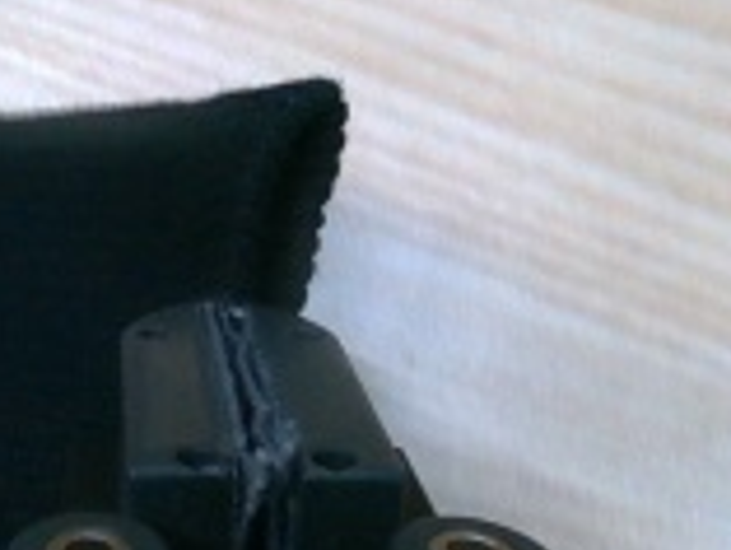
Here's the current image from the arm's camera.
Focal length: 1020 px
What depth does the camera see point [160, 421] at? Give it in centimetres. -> about 8.1 centimetres
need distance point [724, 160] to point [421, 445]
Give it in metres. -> about 0.064 metres
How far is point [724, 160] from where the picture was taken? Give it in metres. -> about 0.167 metres
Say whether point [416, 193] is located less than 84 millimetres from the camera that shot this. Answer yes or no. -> no
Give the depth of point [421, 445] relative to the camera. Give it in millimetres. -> about 143 millimetres
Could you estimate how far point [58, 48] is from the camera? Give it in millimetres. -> about 182 millimetres
